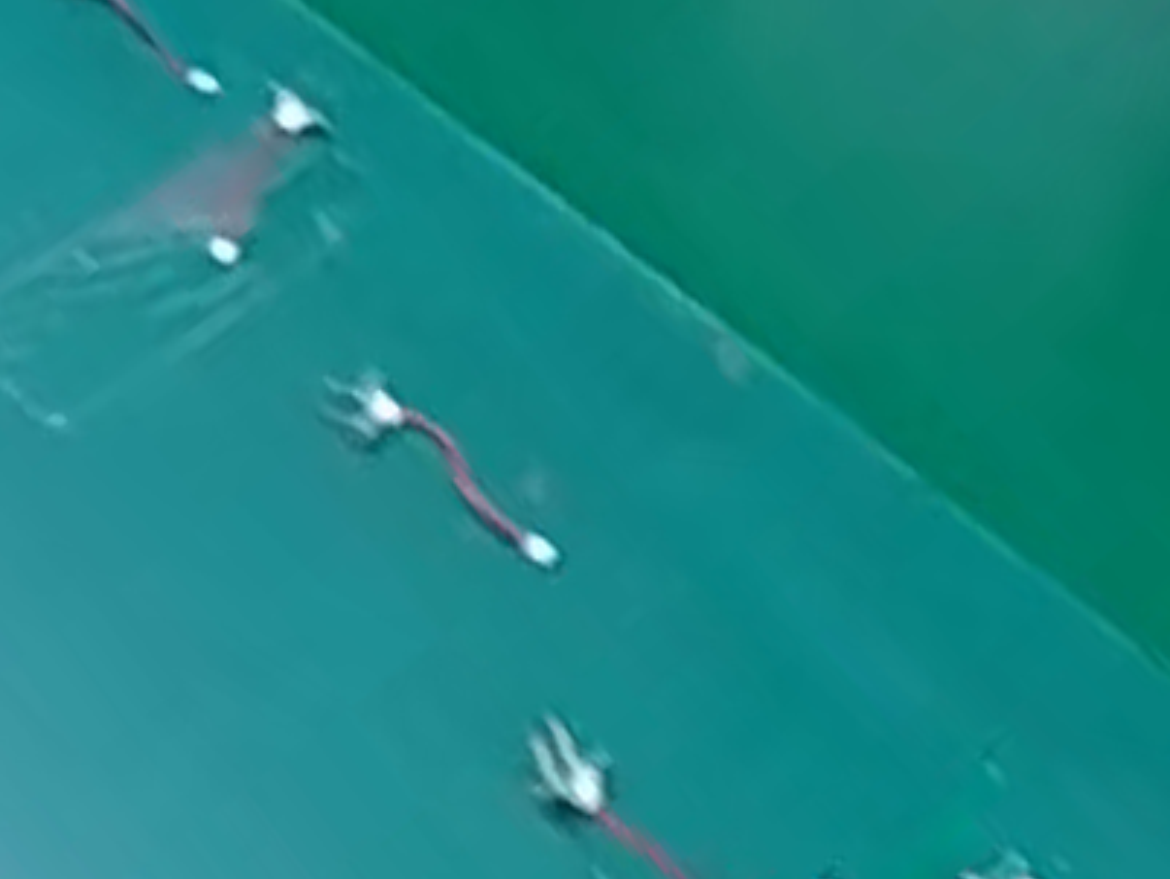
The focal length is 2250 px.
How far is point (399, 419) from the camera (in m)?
0.46
